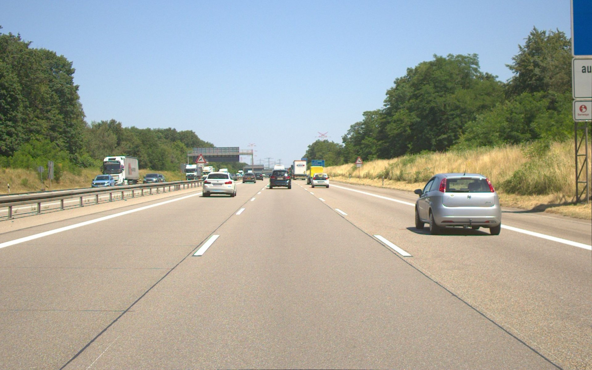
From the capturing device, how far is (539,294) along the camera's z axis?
13.2 metres

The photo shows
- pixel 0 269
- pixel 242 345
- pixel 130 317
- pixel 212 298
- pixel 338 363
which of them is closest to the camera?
pixel 338 363

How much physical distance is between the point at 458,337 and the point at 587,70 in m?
30.8

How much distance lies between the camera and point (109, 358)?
860 cm

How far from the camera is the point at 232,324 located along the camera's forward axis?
1040cm

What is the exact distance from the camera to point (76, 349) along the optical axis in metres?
8.93

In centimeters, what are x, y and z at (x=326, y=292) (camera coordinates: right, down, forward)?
(40, 138, 1321)

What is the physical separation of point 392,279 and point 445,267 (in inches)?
81.1

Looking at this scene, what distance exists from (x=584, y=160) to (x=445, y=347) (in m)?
37.1

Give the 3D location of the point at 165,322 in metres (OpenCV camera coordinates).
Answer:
(-1.30, 1.41, 10.64)

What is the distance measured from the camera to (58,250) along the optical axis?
774 inches

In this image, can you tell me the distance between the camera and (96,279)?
14.6m

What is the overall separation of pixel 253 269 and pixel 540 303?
532 centimetres

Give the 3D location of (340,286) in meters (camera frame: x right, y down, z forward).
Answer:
(0.61, 1.38, 13.92)

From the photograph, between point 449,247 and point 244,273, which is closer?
point 244,273

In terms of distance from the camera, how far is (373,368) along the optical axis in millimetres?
8185

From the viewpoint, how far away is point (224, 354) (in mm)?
8799

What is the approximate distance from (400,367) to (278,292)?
5.16 meters

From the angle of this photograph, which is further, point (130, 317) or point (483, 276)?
point (483, 276)

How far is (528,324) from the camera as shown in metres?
10.5

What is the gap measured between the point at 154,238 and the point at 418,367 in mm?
15193

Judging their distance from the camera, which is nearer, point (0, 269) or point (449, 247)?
point (0, 269)

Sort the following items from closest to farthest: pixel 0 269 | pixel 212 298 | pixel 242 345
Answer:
pixel 242 345
pixel 212 298
pixel 0 269
